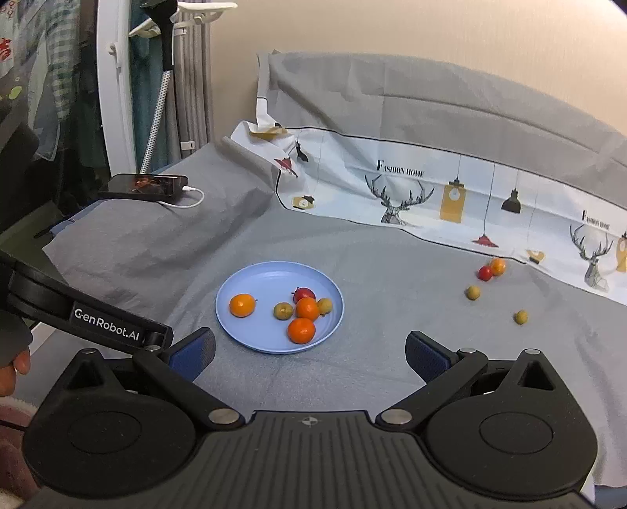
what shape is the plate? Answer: The plate is round.
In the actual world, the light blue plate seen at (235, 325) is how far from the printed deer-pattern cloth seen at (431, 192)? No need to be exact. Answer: approx. 57 centimeters
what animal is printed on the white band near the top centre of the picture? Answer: It's a deer with large antlers.
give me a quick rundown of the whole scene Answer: A black two-jawed gripper faces a surface draped in a grey cloth with a white printed band. Small round fruits in orange, red and olive green are on a blue dish, with a few more lying on the cloth to the right. A phone-like device with a white cable plugged in is at the upper left, near a window or glass door.
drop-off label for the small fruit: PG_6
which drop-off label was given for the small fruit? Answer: PG_6
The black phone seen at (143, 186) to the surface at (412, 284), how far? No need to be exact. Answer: approx. 50 centimeters
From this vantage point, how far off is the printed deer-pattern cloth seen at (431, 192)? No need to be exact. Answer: approx. 69 centimeters
